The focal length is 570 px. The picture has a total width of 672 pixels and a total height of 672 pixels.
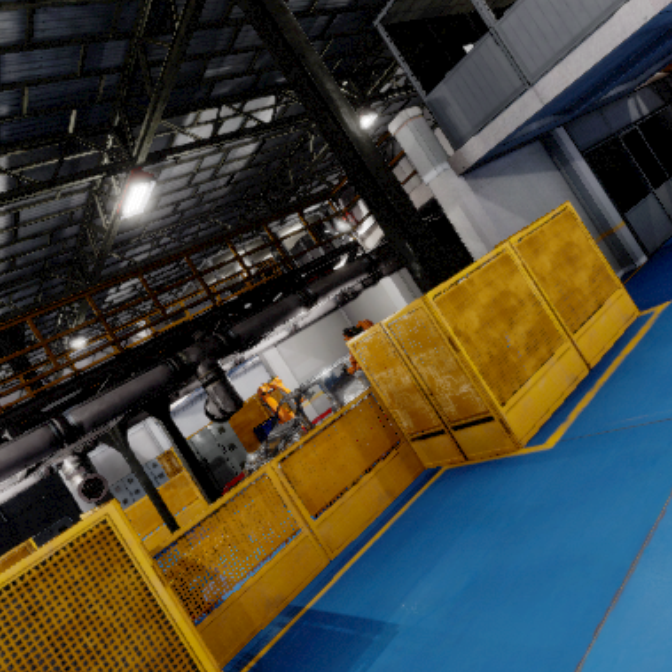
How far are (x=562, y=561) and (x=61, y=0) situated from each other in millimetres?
10288

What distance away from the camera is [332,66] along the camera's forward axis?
16146 millimetres

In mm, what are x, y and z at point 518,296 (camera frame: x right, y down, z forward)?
(2623, -577, 7819)

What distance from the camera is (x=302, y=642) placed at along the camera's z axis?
5978 mm

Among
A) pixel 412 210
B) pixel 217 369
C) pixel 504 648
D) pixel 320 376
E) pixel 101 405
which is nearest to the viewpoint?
pixel 504 648

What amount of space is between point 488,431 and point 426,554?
1.90 meters

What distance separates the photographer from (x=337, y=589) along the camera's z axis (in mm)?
6618

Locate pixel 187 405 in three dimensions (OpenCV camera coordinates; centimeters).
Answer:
(-851, 387, 3474)

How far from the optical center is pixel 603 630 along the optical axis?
347 centimetres

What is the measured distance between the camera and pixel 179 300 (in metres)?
15.6

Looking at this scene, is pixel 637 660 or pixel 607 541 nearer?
pixel 637 660

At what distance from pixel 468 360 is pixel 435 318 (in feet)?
2.22

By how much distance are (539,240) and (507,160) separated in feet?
14.3

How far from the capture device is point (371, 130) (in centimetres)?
2393

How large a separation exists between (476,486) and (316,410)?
1367 centimetres

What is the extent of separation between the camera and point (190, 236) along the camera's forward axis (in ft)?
78.7

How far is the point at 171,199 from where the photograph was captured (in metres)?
19.1

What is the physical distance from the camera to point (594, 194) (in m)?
12.6

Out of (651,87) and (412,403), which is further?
(651,87)

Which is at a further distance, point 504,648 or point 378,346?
point 378,346

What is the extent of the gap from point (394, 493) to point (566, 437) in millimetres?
2804

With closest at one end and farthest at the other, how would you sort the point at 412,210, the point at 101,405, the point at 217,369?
the point at 412,210 < the point at 101,405 < the point at 217,369

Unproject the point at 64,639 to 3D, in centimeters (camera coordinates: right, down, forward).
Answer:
(-190, 213, 444)
